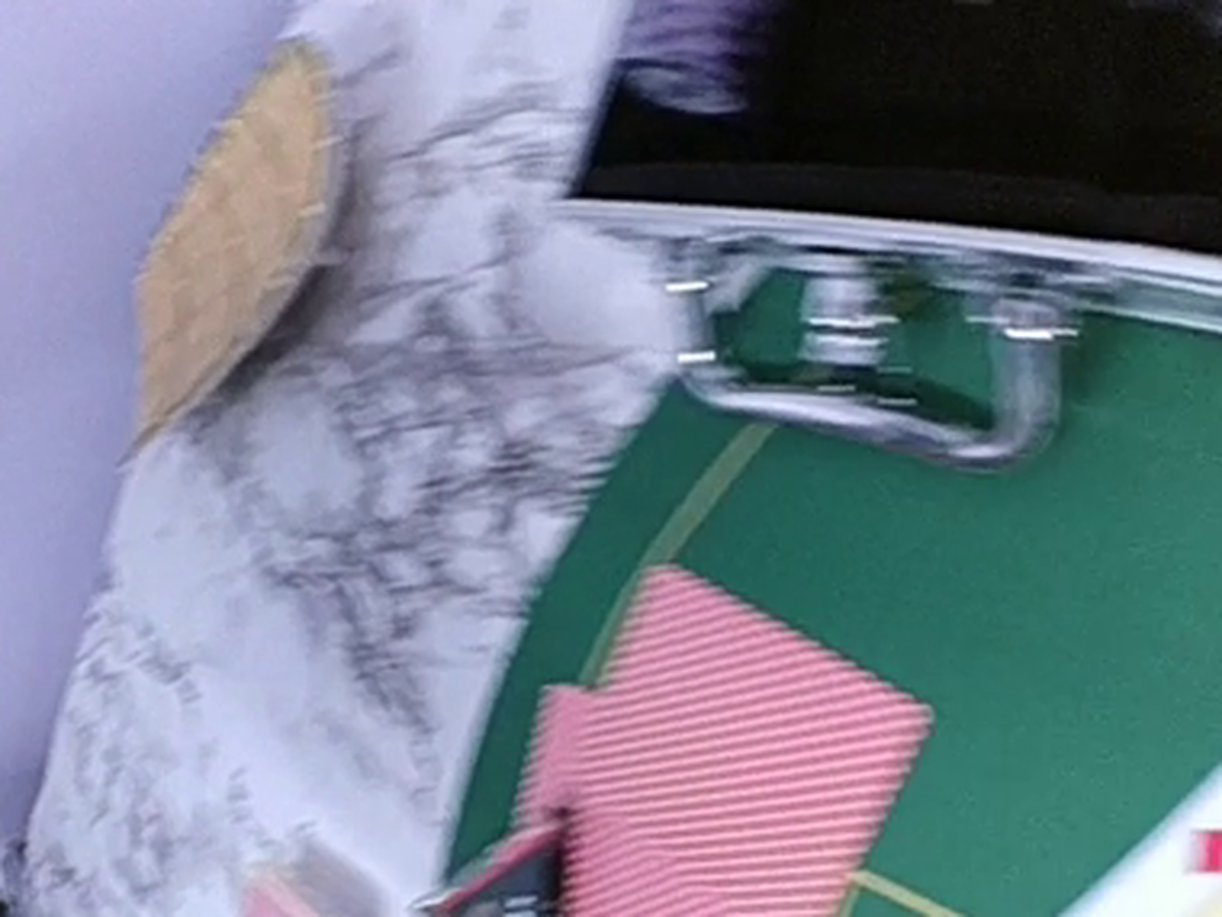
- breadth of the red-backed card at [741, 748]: 64 mm.
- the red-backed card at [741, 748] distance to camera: 256 mm.
